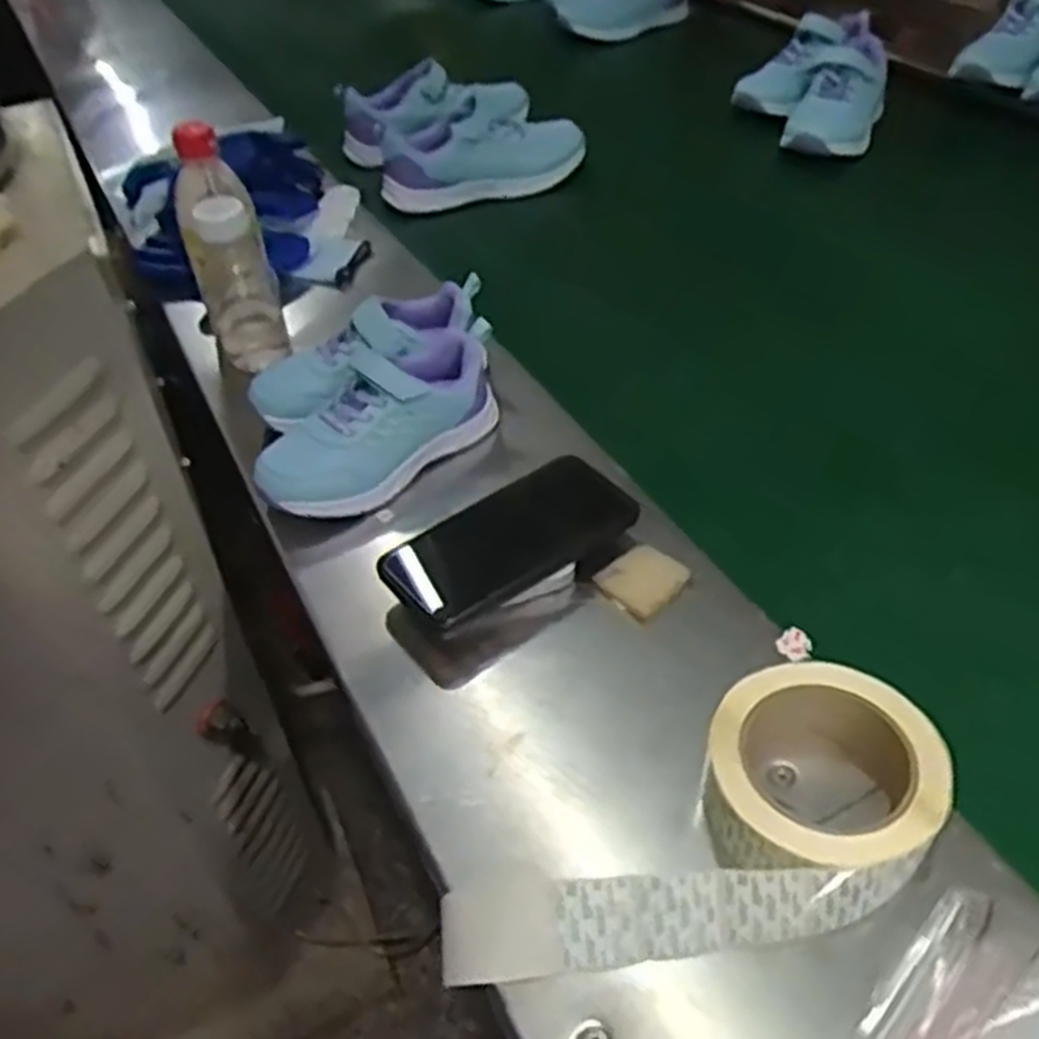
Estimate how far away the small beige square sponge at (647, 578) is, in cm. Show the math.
Opposite edges: (614, 602), (669, 555)
Physical size ≈ 4.5 cm
Size in the image = √((669 - 614)² + (602 - 555)²) = 72 px
Focal length ≈ 920 px
Depth = focal length · physical size / size in the image = 920 · 4.5 / 72 = 57.5 cm
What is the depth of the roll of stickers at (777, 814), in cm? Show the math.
Opposite edges: (450, 985), (871, 676)
Physical size ≈ 24.6 cm
Size in the image = √((871 - 450)² + (985 - 676)²) = 522 px
Depth = focal length · physical size / size in the image = 920 · 24.6 / 522 = 43.4 cm
